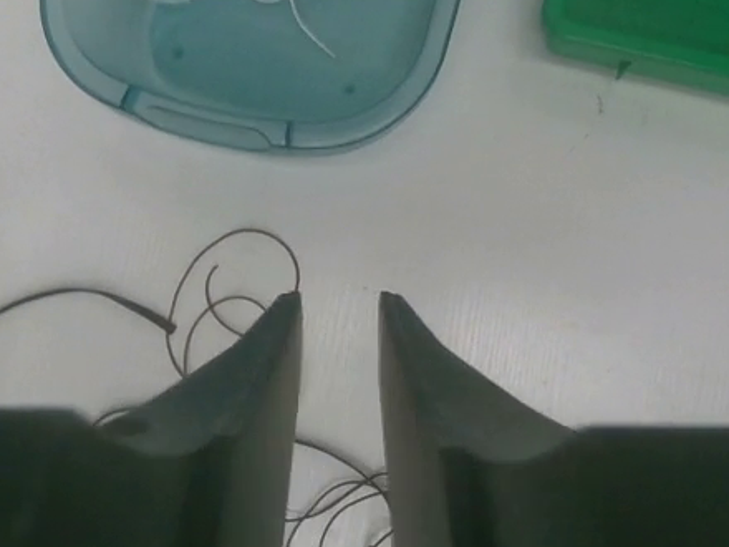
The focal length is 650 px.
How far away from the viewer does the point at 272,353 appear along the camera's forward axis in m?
0.11

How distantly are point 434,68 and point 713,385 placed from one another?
278 mm

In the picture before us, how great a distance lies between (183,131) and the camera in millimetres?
386

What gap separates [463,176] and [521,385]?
14.7 cm

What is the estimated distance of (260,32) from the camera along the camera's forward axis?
0.45 meters

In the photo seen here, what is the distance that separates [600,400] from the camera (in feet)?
1.44

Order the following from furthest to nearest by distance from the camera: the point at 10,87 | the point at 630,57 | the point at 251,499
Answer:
the point at 10,87, the point at 630,57, the point at 251,499

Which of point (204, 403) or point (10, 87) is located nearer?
point (204, 403)

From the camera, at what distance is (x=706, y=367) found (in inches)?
17.27

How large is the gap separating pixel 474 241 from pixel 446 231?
20 millimetres

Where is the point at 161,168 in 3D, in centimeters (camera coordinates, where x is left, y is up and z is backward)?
(14.7, 7.7, -46.0)

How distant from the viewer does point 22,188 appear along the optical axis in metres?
0.46

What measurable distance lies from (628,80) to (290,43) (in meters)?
0.24

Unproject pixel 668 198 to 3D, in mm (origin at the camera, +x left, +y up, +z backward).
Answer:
(-210, 53, -450)

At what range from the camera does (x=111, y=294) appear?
0.45 metres

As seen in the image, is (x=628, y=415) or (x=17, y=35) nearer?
(x=628, y=415)

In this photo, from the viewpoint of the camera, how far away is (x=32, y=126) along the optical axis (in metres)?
0.47

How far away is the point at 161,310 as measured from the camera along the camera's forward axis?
45.2 centimetres

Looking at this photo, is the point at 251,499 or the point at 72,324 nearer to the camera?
the point at 251,499

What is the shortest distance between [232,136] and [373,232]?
121 millimetres

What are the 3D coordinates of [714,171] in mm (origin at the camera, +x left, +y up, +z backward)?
(-243, 71, -452)

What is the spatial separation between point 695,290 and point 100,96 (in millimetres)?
405

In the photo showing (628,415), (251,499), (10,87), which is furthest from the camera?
(10,87)
